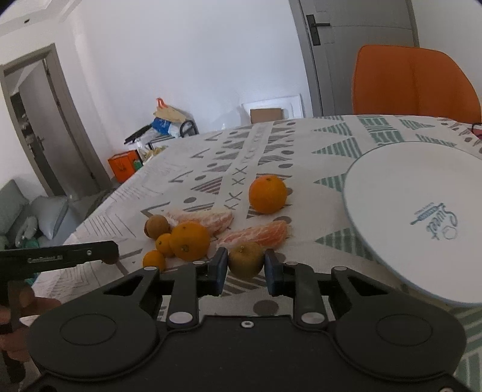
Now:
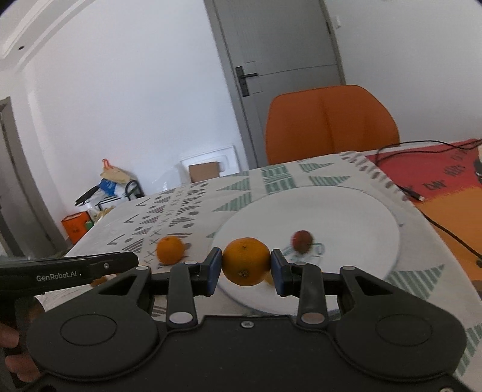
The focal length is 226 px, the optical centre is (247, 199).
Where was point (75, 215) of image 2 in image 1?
[123, 153]
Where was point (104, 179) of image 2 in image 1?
[157, 118]
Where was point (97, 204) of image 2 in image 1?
[148, 143]
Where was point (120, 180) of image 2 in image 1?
[174, 120]
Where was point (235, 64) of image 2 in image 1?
[306, 11]
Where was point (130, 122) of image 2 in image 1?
[189, 62]
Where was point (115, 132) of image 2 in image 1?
[172, 72]
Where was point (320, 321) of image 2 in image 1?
on the gripper
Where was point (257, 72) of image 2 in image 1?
[330, 23]
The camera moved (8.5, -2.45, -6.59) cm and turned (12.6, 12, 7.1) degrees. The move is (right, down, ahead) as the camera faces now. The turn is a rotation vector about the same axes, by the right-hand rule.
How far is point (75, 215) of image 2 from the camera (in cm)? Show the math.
In image 1: (123, 153)
Lens distortion: too large to triangulate
Depth by eye ≈ 200.9 cm
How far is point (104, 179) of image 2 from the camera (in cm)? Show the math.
In image 1: (157, 118)
Lens distortion: too large to triangulate
Depth by eye ≈ 173.6 cm
